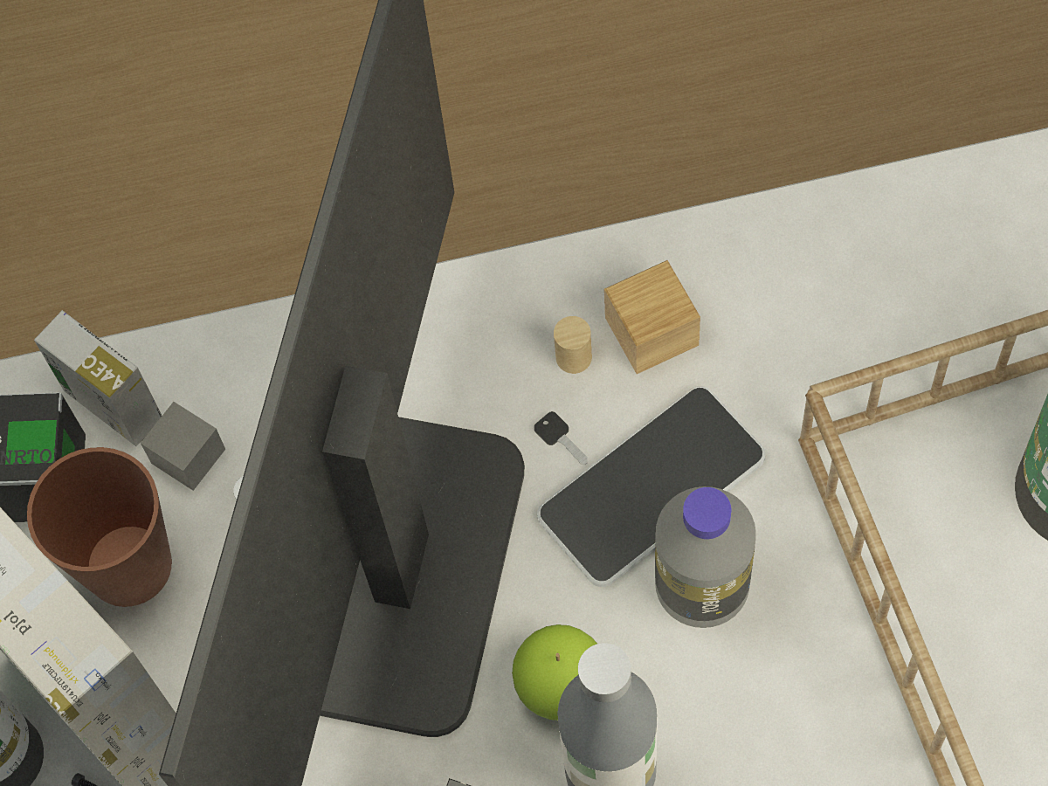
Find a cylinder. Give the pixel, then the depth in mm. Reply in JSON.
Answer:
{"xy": [573, 344], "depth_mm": 1568}

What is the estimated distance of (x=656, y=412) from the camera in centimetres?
158.8

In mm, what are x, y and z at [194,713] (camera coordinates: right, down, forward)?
(-162, 158, 1108)

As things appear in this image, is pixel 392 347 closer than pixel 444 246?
Yes

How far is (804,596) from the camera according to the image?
60.17 inches

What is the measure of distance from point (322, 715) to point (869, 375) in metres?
0.430

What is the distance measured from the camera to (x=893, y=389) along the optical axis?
158.6 centimetres

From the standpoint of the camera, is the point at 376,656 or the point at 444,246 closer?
the point at 376,656

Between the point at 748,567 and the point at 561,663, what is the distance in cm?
13.6

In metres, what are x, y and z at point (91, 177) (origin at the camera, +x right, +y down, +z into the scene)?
(-0.524, -0.260, 2.725)

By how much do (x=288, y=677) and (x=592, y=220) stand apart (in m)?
1.424

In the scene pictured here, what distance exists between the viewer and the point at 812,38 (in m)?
2.752

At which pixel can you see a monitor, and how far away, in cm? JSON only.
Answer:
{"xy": [354, 474], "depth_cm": 130.8}

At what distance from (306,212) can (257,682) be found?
1510 mm

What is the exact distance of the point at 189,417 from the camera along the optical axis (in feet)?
5.130

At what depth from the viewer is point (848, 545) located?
152.9cm

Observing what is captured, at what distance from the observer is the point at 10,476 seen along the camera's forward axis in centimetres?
151.1

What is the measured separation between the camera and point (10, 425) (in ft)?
5.008

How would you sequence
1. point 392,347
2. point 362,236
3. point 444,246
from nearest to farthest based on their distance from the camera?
point 362,236 → point 392,347 → point 444,246
